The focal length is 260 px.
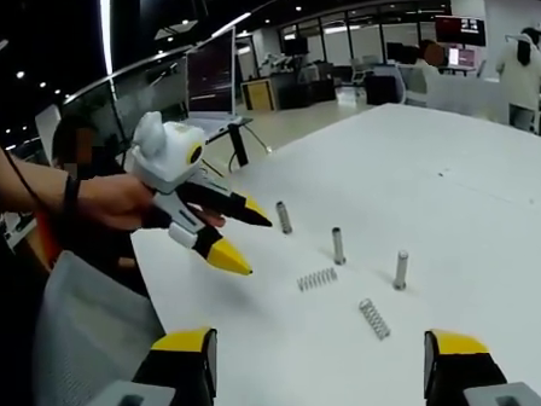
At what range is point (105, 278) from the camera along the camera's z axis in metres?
0.331

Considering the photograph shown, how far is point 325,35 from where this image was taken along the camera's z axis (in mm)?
5004

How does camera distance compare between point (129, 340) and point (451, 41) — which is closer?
point (129, 340)

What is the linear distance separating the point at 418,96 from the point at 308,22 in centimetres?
456.0

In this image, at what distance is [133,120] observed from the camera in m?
5.165

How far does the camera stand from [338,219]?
42.3 cm

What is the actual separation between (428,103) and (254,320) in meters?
1.258

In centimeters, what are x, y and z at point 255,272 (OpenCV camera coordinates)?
(-2.4, 10.2, 36.9)

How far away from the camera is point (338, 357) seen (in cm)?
22.6

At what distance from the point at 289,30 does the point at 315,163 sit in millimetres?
6147

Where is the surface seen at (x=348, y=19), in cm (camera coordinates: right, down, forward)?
(155.0, -428.3, 459.9)

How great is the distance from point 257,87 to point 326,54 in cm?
185.7

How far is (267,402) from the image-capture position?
201 mm

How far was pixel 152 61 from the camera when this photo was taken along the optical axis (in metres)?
4.881

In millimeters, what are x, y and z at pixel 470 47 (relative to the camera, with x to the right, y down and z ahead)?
(2239, -1968, 1925)

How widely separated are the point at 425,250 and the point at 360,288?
11.6cm

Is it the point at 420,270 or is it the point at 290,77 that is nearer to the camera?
the point at 420,270

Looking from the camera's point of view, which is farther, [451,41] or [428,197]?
[451,41]

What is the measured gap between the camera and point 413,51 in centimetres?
394.9

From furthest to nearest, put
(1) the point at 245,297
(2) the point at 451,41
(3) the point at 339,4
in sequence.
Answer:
(3) the point at 339,4, (2) the point at 451,41, (1) the point at 245,297

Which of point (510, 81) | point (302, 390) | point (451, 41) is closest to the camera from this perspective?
point (302, 390)

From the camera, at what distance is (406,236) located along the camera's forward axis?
1.131ft

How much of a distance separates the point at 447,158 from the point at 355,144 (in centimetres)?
26.6
